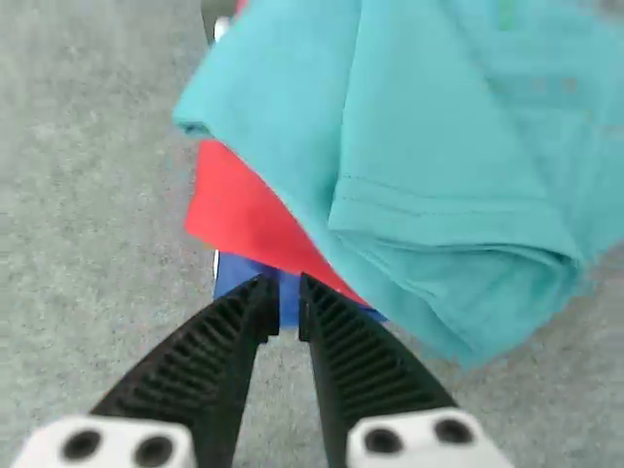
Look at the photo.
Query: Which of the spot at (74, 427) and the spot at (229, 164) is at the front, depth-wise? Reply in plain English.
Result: The spot at (74, 427).
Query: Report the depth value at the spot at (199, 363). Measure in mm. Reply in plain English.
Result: Maybe 95 millimeters.
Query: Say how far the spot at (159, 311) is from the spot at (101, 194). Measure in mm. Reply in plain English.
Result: About 75 millimeters apart.
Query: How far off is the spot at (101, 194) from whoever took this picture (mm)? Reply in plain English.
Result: Roughly 252 millimeters from the viewpoint.
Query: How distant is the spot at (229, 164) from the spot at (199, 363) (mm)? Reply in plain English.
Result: Just about 95 millimeters.
